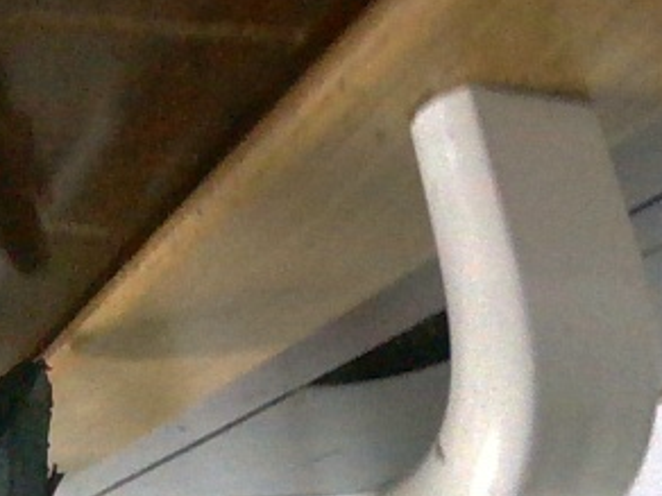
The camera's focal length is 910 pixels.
1. So how far is the spot at (452, 55) from the spot at (216, 302)?
A: 3 centimetres B: 5 centimetres
B
2. What's the range from the camera to the spot at (452, 55)?
A: 6 centimetres B: 4 centimetres
A
3. distance camera the spot at (495, 89)
A: 9 centimetres B: 6 centimetres
B
4. How far from the camera would you say the spot at (250, 309) is?
A: 17 centimetres B: 29 centimetres C: 48 centimetres D: 10 centimetres
D
5. Measure the spot at (250, 309) to the spot at (275, 397), straight line.
A: 12 centimetres B: 7 centimetres
B
6. Depth check: which is nearer the camera, the spot at (275, 397) or the spot at (159, 125)?
A: the spot at (159, 125) B: the spot at (275, 397)
A
7. Please determine whether the spot at (216, 302) is closer to the camera than the spot at (558, 21).
A: No B: Yes
A
